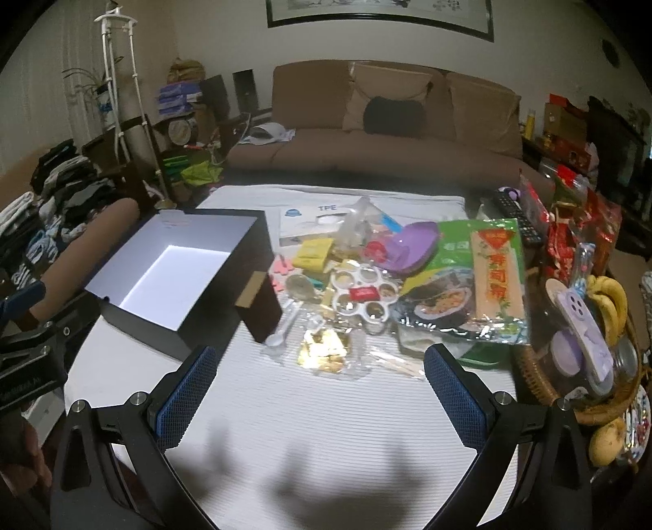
What's the range from the camera to the point at <323, 355>?
a. 135cm
b. 35cm
c. 263cm
d. 69cm
b. 35cm
How far away from the viewer does the point at <329, 168> sit?
a. 12cm
b. 113cm
c. 53cm
d. 25cm
b. 113cm
camera-to-point at <387, 104> minus camera-to-point at <439, 167>?
a. 58cm
b. 33cm
c. 19cm
d. 11cm
c. 19cm
Ranking the point at <484, 86> and the point at <256, 358> by distance from the camera, which comes out farther?
a. the point at <256, 358>
b. the point at <484, 86>
b. the point at <484, 86>
